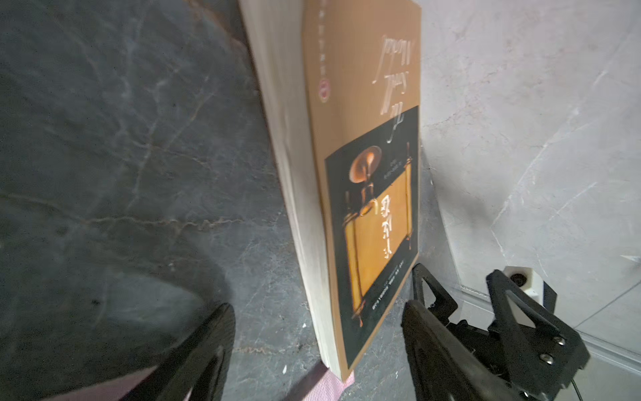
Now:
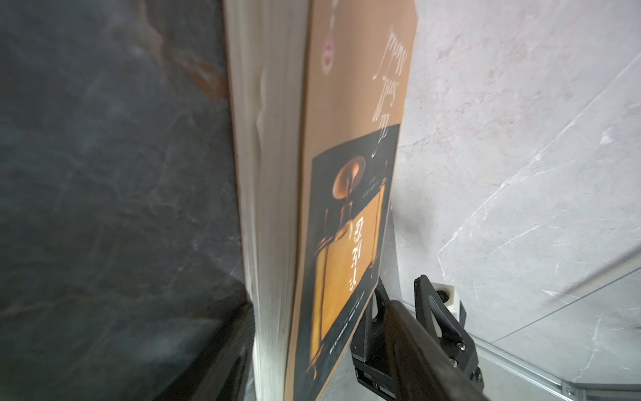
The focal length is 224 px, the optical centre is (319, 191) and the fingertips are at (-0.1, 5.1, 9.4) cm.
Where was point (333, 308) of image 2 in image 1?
[370, 271]
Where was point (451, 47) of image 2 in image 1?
[466, 27]
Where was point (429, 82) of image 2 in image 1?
[450, 61]
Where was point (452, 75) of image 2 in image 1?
[471, 51]
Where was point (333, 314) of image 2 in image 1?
[371, 276]
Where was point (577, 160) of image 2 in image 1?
[621, 106]
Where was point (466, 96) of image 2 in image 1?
[489, 67]
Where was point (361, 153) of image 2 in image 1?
[374, 143]
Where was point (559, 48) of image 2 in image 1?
[571, 7]
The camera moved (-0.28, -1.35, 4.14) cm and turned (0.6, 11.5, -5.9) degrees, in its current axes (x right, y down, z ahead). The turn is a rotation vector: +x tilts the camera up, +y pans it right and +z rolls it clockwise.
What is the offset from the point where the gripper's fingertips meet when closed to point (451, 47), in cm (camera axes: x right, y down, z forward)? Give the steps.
Match in image 1: (466, 27)
Lens distortion: small
Without the rotation = (466, 27) rotated by (-0.6, -11.5, 5.9) degrees = (421, 60)
Shift in x = 421 - 451 = -30 px
Pixels from centre = 421 - 319 = 102 px
Depth = (focal length · move right - pixels from centre · move ahead) / shift = (224 · (-0.28) - 102 · 4.14) / (-30) = (-62.72 - 422.28) / (-30) = -485 / (-30) = 16.2 cm
Right of the camera ≈ 9.5 cm
Down from the camera ≈ -9.7 cm
From the fingertips = (right, down, depth) - fingertips = (9.5, -9.7, 16.2) - (-0.1, 5.1, 9.4) = (9.6, -14.8, 6.8) cm
If I closed now, would that point be between the fingertips? no
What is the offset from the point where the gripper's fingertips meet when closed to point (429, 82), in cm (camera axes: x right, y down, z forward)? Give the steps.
Match in image 1: (450, 61)
Lens distortion: small
Without the rotation = (450, 61) rotated by (-0.6, -11.5, 5.9) degrees = (406, 87)
Shift in x = 406 - 429 = -23 px
Pixels from centre = 406 - 319 = 87 px
Depth = (focal length · move right - pixels from centre · move ahead) / shift = (224 · (-0.28) - 87 · 4.14) / (-23) = (-62.72 - 360.18) / (-23) = -422.9 / (-23) = 18.4 cm
Right of the camera ≈ 9.0 cm
Down from the camera ≈ -8.3 cm
From the fingertips = (right, down, depth) - fingertips = (9.0, -8.3, 18.4) - (-0.1, 5.1, 9.4) = (9.1, -13.4, 9.0) cm
If I closed now, would that point be between the fingertips? no
